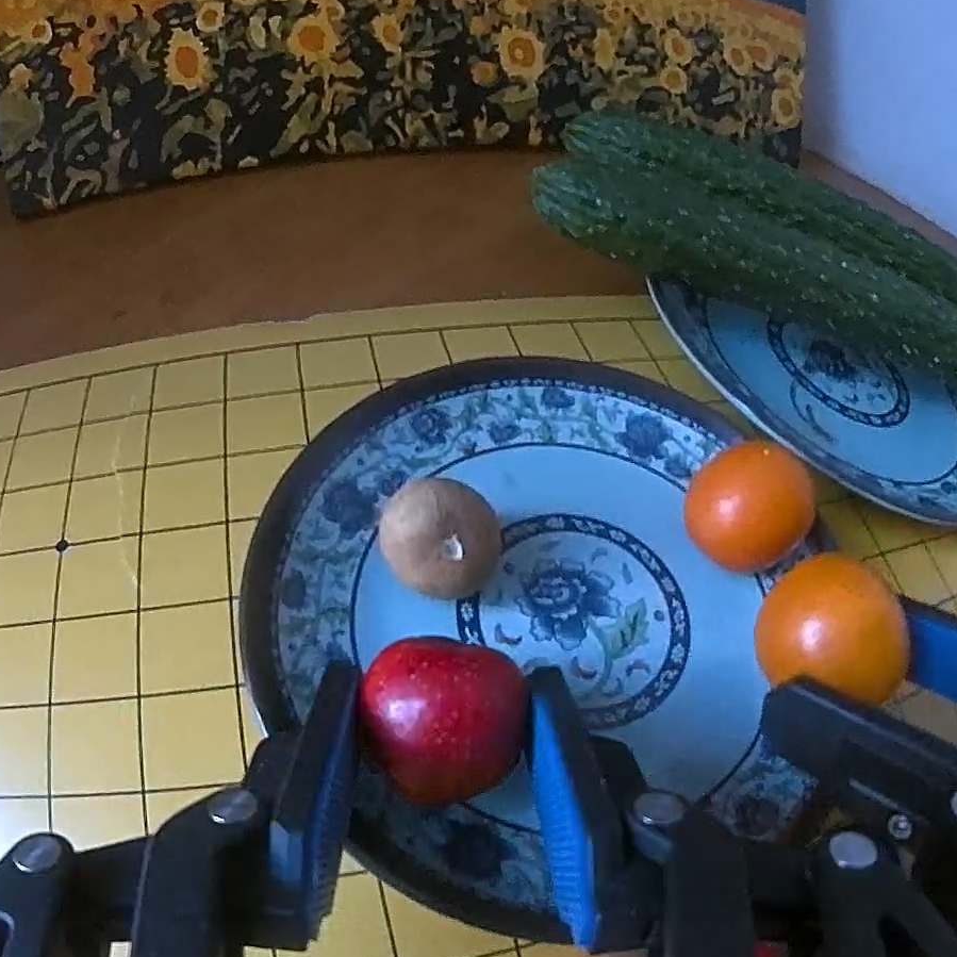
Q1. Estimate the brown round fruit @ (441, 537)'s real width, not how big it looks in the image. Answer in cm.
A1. 2.7

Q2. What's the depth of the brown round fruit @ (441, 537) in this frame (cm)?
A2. 13.1

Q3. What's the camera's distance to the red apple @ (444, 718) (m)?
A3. 0.101

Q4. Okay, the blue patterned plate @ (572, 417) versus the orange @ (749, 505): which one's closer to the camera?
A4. orange

